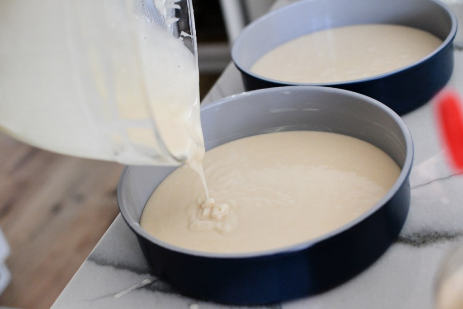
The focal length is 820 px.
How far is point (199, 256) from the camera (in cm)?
67.1
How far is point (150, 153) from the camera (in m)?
0.657
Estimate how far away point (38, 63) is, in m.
0.642
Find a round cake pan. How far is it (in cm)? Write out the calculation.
Pixel: (305, 255)
Endpoints: (154, 273), (407, 130)
Size in the image = sqrt((407 - 154)^2 + (273 - 130)^2) = 291 px
Physical size ≈ 25.0 cm
Distance = focal length * physical size / size in the image = 820 * 25.0 / 291 = 70.4 cm
